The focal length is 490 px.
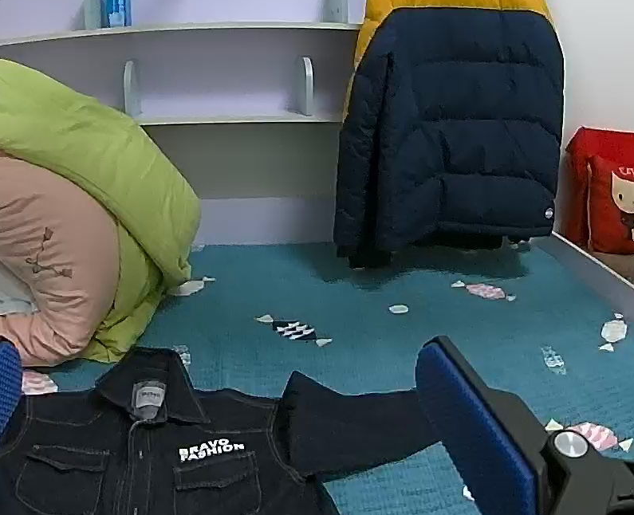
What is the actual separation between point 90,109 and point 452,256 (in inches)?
39.90

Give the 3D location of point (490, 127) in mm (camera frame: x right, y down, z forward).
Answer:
(408, -281, 1055)

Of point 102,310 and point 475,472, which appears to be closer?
point 475,472

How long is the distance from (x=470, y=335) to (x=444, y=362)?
95.8cm

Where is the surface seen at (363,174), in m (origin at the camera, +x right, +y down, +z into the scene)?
(0.103, -0.179, 1.064)

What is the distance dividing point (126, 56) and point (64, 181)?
0.507 m

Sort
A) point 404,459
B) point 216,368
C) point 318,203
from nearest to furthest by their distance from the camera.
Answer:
point 404,459 → point 216,368 → point 318,203

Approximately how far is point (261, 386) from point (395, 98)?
62.1 cm

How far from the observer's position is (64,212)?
30.42 inches

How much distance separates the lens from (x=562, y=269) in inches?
49.55

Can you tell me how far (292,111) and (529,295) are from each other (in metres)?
0.770

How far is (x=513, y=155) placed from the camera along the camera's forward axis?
1066 millimetres

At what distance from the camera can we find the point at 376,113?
39.04 inches

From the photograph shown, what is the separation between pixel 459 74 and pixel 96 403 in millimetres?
973

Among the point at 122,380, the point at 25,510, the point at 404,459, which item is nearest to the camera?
the point at 25,510

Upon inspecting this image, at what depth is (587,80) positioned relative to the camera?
4.585 ft

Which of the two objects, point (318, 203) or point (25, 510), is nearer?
point (25, 510)

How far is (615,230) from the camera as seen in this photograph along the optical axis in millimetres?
1398

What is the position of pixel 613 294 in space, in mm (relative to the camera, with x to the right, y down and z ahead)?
(752, 110, 1071)

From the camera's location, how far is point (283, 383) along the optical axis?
2.816 feet

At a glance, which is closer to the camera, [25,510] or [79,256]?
[25,510]

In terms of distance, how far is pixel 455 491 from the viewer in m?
0.632

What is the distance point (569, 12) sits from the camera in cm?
129.6
